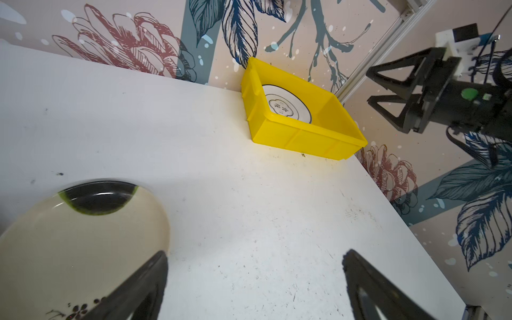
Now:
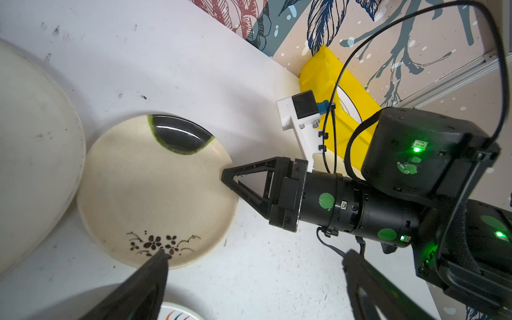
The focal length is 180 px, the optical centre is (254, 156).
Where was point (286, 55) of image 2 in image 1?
[220, 77]
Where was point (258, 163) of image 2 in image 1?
moved
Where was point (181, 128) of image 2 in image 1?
[99, 191]
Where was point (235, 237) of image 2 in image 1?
[177, 274]
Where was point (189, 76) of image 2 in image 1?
[111, 136]
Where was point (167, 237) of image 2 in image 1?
[95, 301]
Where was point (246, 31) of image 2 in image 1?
[172, 70]
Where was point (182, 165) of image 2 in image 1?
[109, 224]
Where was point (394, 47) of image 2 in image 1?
[316, 37]
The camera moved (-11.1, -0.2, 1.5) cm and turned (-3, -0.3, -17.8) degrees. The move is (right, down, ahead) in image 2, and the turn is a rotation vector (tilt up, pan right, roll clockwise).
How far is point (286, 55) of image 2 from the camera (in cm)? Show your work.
Same point in image 1: (220, 77)
Lens distortion: small, but non-square pixels can throw off triangulation
Estimated depth ≈ 50.4 cm
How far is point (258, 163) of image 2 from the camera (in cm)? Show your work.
Same point in image 1: it moved, so can't triangulate
Estimated depth ≈ 21.3 cm
